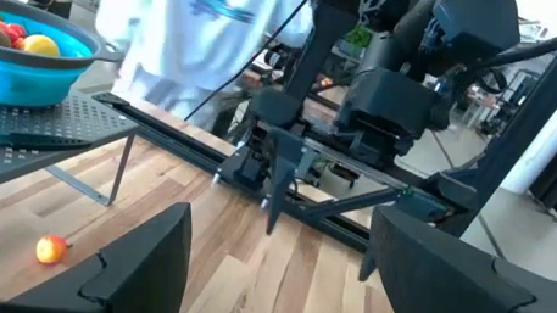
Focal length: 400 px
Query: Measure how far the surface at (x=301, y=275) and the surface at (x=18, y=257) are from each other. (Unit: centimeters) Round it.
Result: 39
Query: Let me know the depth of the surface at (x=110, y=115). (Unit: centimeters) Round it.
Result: 51
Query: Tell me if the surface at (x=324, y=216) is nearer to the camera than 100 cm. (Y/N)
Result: Y
